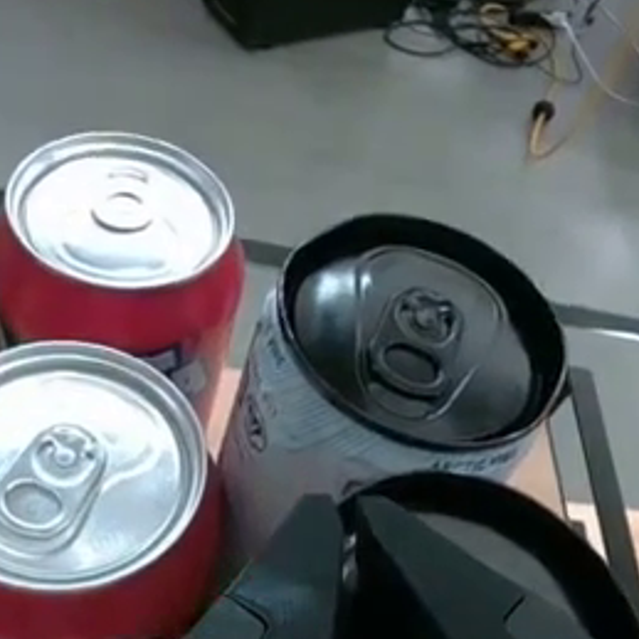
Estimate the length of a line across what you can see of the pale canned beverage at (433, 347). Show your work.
Physical size ≈ 6.4 cm
Endpoints: (229, 420), (548, 307)
Size in the image = √((548 − 229)² + (420 − 307)²) = 338 px
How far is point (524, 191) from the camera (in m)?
2.116
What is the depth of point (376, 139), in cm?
211.0
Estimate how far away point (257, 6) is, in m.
2.115
